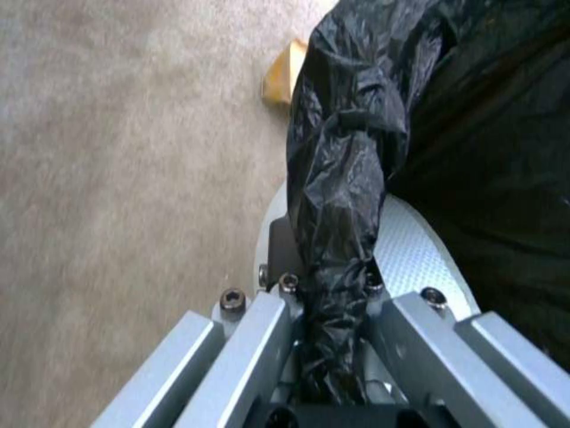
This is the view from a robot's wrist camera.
From where this photo was taken, how far away is the brown paper bag located at (285, 74)?
=> Depth: 47.3 centimeters.
how about point (146, 126), is it farther than 20 centimeters from the camera
Answer yes or no.
=> Yes
How far away does point (34, 141) sit from the point where this was shot?
=> About 35.9 centimeters.
What's the length of the vector from point (146, 126) to the brown paper bag located at (285, 74)?
=> The distance is about 22.1 centimeters.
Along the viewing direction, how far away is point (116, 268)?
=> It's roughly 37.1 centimeters from the lens.
point (250, 136) vs point (127, 361), which is further away
=> Point (250, 136) is further.
